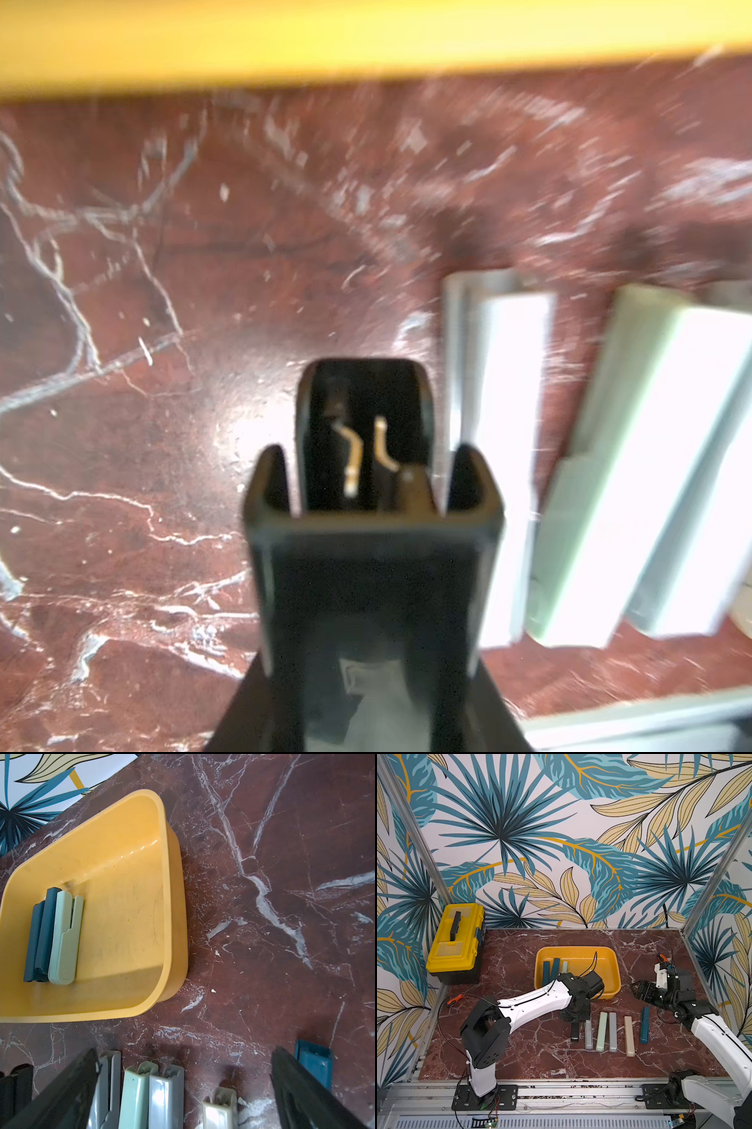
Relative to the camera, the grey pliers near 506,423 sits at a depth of 131 mm.
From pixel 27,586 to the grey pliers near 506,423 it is 203 mm.
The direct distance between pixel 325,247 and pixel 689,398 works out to 125 mm.
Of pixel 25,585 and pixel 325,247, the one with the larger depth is pixel 25,585.
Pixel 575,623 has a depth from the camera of 170 mm.
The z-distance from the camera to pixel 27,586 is 172 mm.
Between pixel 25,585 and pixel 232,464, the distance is 103 mm.
